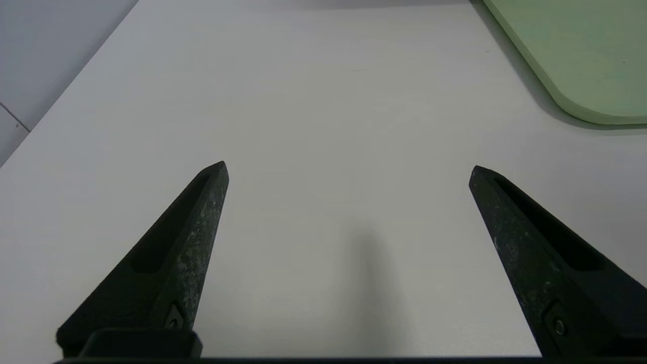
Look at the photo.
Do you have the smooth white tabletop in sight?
Yes

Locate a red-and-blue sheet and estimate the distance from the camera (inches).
Red-and-blue sheet not found

